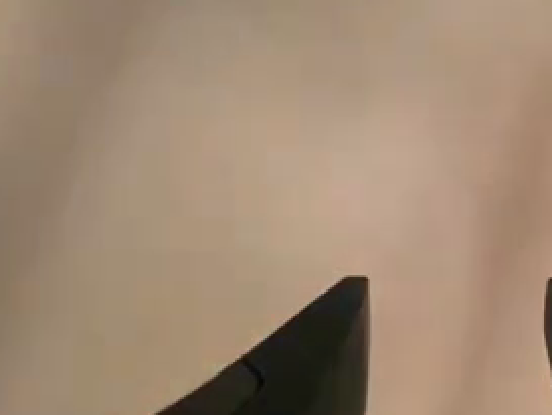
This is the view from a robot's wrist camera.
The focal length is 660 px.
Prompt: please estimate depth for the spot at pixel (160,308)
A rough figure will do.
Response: 18 centimeters

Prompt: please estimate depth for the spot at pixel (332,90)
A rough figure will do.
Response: 19 centimeters

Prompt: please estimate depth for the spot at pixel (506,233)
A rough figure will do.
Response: 19 centimeters

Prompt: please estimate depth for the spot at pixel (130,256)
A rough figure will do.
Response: 18 centimeters

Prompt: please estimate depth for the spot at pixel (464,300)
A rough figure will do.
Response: 19 centimeters

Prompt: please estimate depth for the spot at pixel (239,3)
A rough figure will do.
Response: 18 centimeters

